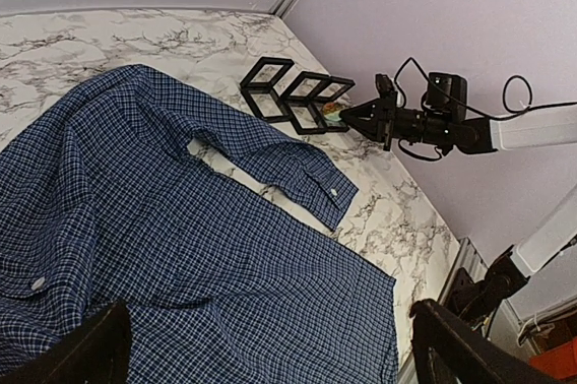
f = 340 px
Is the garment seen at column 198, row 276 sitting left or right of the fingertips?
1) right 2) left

2

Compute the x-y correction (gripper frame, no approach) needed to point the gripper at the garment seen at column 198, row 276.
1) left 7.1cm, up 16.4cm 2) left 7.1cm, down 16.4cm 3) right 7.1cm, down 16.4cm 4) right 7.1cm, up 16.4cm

2

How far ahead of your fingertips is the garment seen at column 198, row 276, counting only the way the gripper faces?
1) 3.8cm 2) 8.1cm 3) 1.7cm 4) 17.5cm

4

